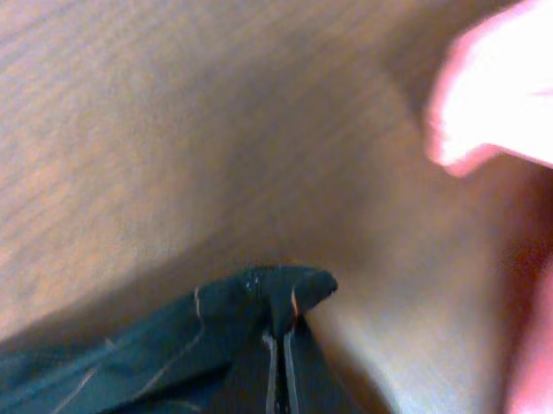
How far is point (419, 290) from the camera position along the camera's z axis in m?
0.126

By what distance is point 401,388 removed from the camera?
0.410 ft

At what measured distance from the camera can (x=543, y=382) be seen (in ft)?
0.356

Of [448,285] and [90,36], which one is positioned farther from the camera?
[90,36]

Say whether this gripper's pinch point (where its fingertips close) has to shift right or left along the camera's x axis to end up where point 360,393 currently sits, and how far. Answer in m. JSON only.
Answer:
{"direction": "right", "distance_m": 0.028}

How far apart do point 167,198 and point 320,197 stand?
2.21 inches

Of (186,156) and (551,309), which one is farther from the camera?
(186,156)

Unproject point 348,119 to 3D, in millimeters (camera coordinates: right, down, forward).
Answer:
(26, -31, 133)

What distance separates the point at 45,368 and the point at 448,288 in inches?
5.83

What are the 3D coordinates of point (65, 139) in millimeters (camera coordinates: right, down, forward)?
(-82, -26, 144)

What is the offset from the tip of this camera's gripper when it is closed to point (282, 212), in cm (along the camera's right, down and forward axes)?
(0.2, -3.3, 3.8)

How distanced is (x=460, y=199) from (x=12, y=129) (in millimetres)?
171

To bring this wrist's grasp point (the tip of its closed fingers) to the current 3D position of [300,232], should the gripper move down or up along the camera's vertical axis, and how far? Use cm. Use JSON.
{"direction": "up", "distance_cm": 2.5}

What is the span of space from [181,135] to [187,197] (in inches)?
0.92

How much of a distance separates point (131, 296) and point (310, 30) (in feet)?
0.386

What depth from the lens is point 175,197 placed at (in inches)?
5.43

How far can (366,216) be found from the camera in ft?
0.426

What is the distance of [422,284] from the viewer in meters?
0.127

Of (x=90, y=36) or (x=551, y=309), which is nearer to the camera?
(x=551, y=309)

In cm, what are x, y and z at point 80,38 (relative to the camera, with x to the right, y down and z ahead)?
(-7.7, -6.7, 14.6)

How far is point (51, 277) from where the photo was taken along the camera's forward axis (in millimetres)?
141

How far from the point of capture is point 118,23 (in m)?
0.145

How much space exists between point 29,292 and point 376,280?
12.9cm

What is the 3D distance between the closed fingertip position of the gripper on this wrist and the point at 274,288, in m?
0.035

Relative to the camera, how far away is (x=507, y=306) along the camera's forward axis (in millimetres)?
123
